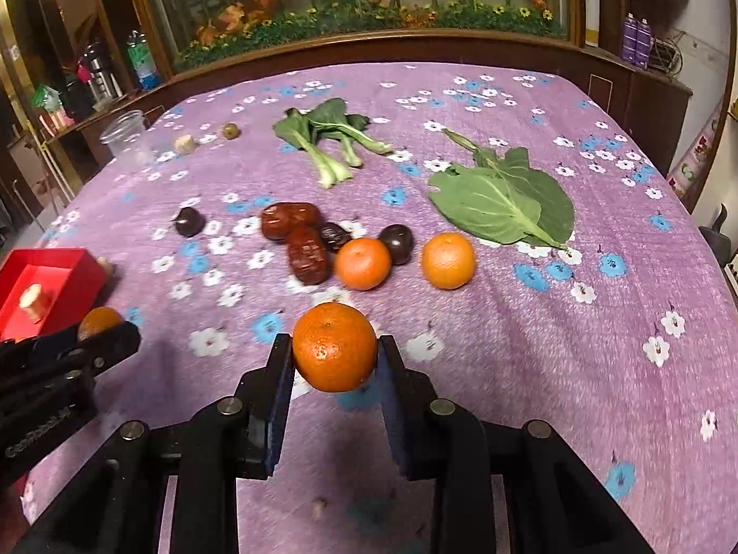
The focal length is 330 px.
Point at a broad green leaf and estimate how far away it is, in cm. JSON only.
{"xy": [473, 199], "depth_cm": 23.5}
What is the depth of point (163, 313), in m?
0.227
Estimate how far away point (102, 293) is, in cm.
25.8
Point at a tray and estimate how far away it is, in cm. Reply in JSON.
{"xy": [70, 276], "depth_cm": 21.0}
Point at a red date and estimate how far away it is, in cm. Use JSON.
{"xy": [307, 254], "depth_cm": 21.2}
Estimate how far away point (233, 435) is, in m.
0.069
